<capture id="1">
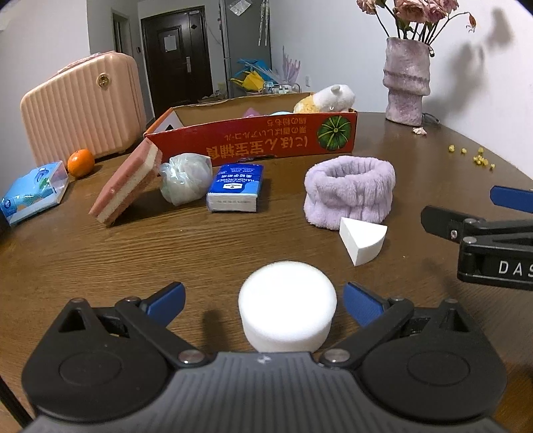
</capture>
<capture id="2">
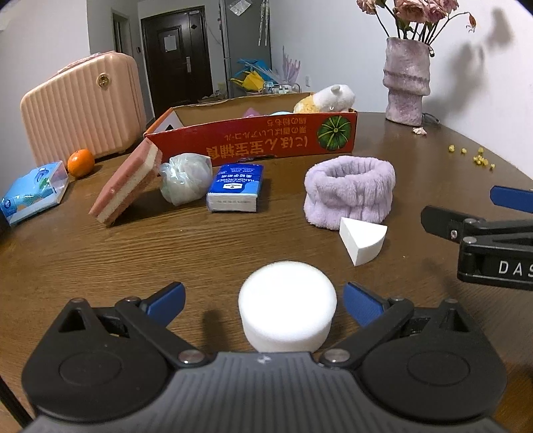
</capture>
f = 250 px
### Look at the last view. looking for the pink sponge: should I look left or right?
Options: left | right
left

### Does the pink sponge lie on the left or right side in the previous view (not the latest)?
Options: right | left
left

